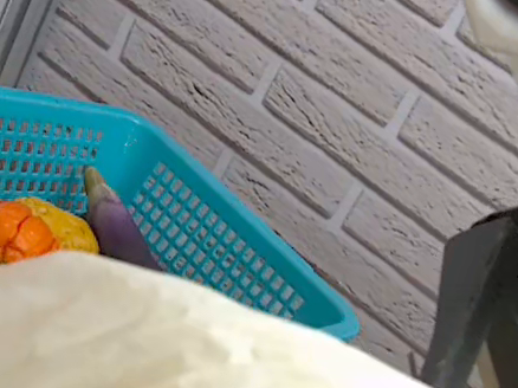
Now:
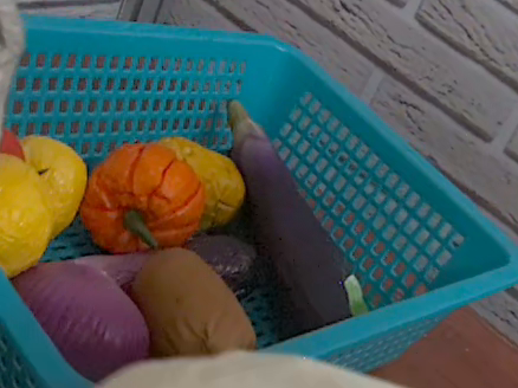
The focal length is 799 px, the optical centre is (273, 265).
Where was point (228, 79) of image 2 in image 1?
[85, 147]
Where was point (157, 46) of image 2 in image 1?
[16, 109]
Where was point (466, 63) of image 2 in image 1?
[308, 146]
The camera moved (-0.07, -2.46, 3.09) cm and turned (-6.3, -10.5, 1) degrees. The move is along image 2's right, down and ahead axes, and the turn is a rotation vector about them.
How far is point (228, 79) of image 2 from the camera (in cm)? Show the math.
Match in image 1: (85, 147)
Lens distortion: small, but non-square pixels can throw off triangulation
Depth by eye ≈ 58.9 cm
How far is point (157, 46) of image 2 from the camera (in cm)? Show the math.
Match in image 1: (16, 109)
Lens distortion: small, but non-square pixels can throw off triangulation
Depth by eye ≈ 53.2 cm
